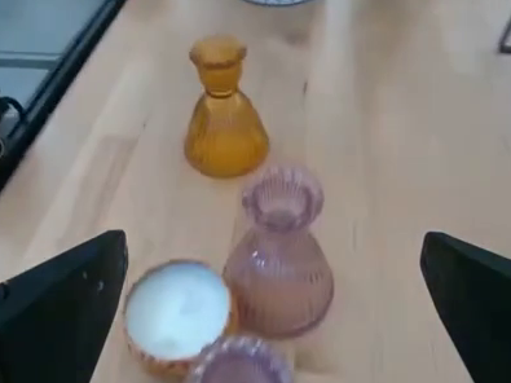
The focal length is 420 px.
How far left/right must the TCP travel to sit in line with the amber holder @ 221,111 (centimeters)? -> 2.5 centimeters left, approximately.
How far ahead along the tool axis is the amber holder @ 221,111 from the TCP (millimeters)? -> 208 millimeters.
